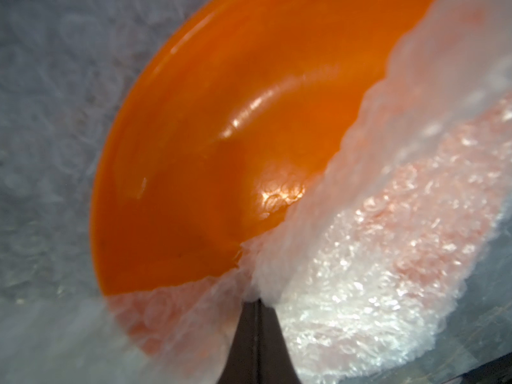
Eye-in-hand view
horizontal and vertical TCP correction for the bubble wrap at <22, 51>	Left 6 cm / up 9 cm
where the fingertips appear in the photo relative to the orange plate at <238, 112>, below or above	Below
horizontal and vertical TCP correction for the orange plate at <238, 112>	Left 0 cm / up 8 cm
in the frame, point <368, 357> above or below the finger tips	Below
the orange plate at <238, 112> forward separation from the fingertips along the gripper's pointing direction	1 cm
